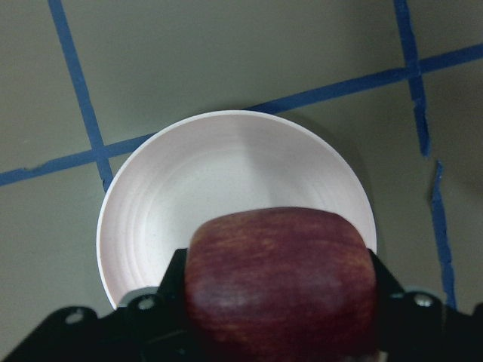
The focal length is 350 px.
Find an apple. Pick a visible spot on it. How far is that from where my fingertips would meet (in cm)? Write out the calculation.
Where the fingertips would meet: pixel (273, 265), depth ≈ 15.9 cm
Apple: pixel (281, 278), depth ≈ 11.5 cm
Ahead = object depth - fingertip depth = 11.5 - 15.9 = -4.4 cm
Right of the fingertips ≈ -0.1 cm
Down from the fingertips ≈ -0.6 cm
Total distance = sqrt(ahead^2 + right^2 + down^2) = sqrt((-4.4)^2 + (-0.1)^2 + (-0.6)^2) = 4.4 cm
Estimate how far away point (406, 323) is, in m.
0.102
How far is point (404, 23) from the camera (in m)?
0.249
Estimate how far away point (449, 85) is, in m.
0.254
